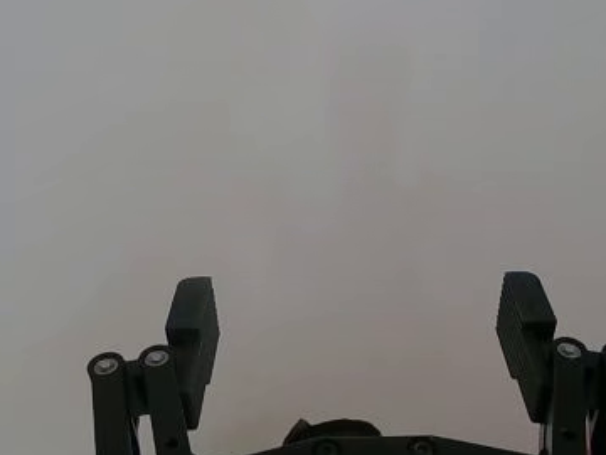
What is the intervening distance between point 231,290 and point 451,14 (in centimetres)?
18.6

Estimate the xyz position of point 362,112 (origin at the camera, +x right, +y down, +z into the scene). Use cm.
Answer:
(3.2, -6.1, 34.9)

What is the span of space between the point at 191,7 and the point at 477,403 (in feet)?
0.915

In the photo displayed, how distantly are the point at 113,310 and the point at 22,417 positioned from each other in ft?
0.239

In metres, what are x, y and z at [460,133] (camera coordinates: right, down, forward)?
(0.088, -0.052, 0.368)

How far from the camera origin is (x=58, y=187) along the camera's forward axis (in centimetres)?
32.1

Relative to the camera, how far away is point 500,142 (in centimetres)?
37.7

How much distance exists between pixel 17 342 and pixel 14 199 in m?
0.071

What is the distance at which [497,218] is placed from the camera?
15.28 inches

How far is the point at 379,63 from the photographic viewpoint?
34.5cm

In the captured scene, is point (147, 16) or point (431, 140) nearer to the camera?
point (147, 16)

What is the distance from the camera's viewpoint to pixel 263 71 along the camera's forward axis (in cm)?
33.1

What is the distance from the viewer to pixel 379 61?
345 millimetres

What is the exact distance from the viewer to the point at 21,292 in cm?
32.5

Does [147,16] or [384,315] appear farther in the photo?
[384,315]

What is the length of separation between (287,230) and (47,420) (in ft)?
0.517

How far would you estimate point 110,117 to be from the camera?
32.0 centimetres

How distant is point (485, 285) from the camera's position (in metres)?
0.393

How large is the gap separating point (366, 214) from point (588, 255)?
16.1 centimetres

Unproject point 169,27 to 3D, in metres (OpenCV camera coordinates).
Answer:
(-0.063, -0.094, 0.317)
